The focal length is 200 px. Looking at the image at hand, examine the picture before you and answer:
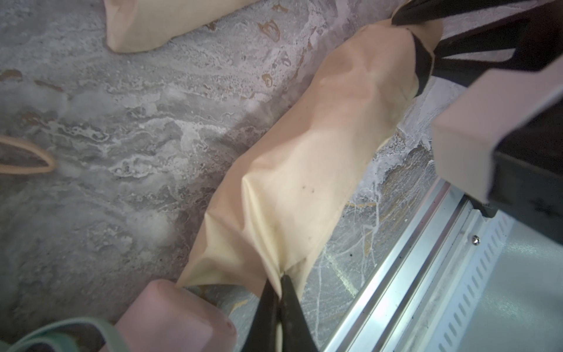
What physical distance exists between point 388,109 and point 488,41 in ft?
0.31

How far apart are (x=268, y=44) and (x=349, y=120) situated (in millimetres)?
84

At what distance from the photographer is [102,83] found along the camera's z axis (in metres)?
0.10

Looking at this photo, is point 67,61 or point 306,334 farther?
point 67,61

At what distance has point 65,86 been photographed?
0.10m

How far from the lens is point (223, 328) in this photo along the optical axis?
0.317ft

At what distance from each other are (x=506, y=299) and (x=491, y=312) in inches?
1.39

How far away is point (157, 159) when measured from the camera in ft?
0.36

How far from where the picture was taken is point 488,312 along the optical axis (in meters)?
0.22

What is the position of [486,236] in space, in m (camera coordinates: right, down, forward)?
(0.235, 0.067, 0.223)

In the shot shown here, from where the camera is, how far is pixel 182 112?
0.12 m

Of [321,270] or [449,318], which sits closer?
[321,270]

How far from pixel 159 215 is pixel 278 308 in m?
0.08

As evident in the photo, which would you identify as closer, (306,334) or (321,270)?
(306,334)

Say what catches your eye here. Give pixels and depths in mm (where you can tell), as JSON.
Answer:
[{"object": "cream sleeve", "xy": [304, 152]}, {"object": "pale pink handle", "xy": [174, 314], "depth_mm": 83}]

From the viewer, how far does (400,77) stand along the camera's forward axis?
10.7cm

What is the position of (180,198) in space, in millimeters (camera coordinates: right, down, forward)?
(-57, 14, 113)

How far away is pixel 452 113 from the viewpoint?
0.07 metres
